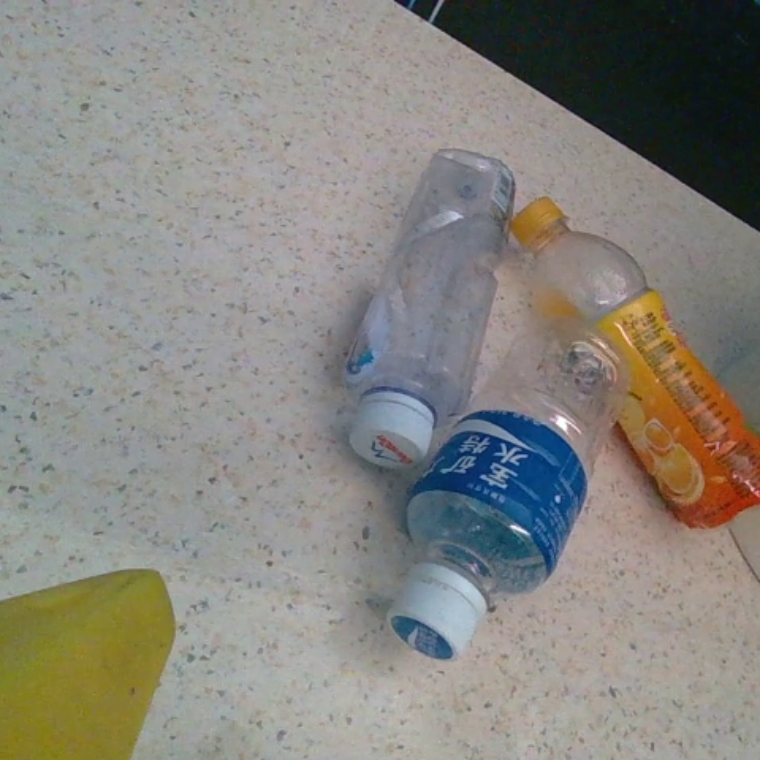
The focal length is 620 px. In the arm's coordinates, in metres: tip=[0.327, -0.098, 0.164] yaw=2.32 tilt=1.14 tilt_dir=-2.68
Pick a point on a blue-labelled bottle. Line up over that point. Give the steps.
Blue-labelled bottle: pixel (497, 502)
Going straight down, the gripper lands at: (229, 700)
Error right in the picture ≈ 0.066 m
Error up in the picture ≈ 0.063 m
Picture right, in the arm's axes = (cos(yaw), sin(yaw)) = (cos(2.32), sin(2.32)) = (-0.681, 0.732)
Picture up, in the arm's axes = (-sin(yaw), cos(yaw)) = (-0.732, -0.681)
Move = error right × picture right + error up × picture up = 0.066 × (-0.681, 0.732) + 0.063 × (-0.732, -0.681) = (-0.091, 0.005) m
New position = tip + move = (0.327, -0.098) + (-0.091, 0.005) = (0.236, -0.093) m
Length of the move = √((-0.091)² + 0.005²) = 0.091 m
Lined up before the move (within 0.02 m)? 0.091 ≥ 0.02, so no
